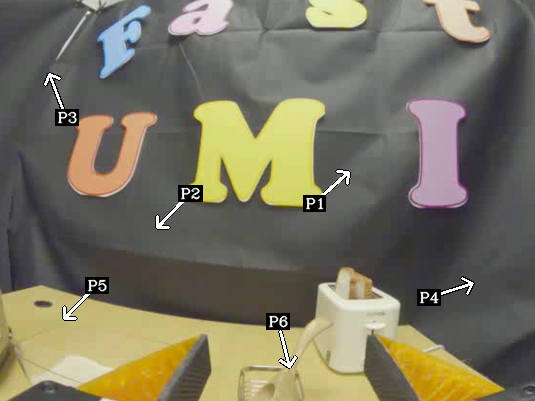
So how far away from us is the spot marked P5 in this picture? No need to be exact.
About 61 cm.
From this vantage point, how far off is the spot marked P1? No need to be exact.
About 73 cm from the camera.
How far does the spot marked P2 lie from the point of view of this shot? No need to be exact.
It's 80 cm away.
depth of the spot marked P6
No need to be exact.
That's 35 cm.
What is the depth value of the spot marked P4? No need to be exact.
Approximately 64 cm.
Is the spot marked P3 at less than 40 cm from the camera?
no
